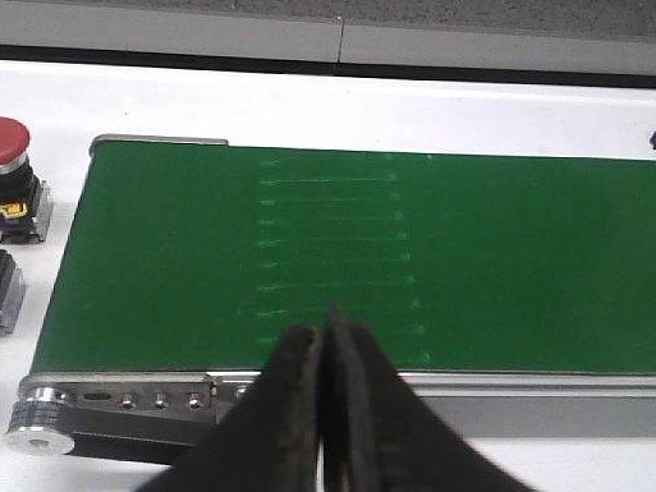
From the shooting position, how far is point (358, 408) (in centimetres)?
8.6

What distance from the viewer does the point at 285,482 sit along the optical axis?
0.067m

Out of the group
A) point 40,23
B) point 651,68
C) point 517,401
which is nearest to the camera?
point 517,401

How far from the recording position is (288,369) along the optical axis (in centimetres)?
9.8

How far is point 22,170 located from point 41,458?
0.159m

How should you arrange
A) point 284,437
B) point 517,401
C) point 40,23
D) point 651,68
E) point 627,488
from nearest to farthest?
1. point 284,437
2. point 517,401
3. point 627,488
4. point 40,23
5. point 651,68

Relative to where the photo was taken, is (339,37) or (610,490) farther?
(339,37)

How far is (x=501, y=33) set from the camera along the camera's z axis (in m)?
0.518

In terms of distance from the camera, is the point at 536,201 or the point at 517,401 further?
the point at 536,201

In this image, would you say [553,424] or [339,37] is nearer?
[553,424]

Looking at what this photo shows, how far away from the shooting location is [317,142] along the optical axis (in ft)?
1.592

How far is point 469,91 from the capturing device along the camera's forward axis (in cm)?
54.5

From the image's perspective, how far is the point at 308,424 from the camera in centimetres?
8.2

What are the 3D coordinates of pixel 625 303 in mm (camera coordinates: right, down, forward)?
(152, 29, 326)

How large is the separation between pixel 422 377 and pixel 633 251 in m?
0.149

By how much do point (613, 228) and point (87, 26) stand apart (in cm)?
41.5

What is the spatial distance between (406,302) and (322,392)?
8.12 inches

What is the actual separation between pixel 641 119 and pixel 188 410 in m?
0.457

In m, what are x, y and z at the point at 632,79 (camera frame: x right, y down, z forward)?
(0.277, -0.151, 0.572)

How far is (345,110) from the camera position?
20.21 inches

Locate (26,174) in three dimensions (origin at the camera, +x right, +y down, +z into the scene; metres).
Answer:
(-0.178, -0.042, 0.369)

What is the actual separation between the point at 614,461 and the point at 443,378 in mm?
126

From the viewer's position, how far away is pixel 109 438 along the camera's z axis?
0.882 ft
